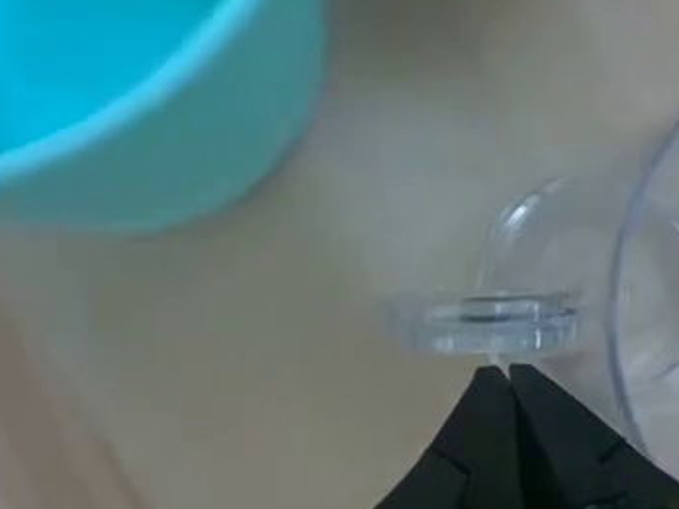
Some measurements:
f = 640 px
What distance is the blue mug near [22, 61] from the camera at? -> 19.8 cm
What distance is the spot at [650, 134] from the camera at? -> 20.1 cm
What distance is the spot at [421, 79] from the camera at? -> 20.0 cm
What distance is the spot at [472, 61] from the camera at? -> 20.1 cm
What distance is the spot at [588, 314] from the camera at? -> 20.0 cm
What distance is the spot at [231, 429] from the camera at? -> 19.7 cm
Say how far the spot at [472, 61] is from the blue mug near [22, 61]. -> 13.2 cm
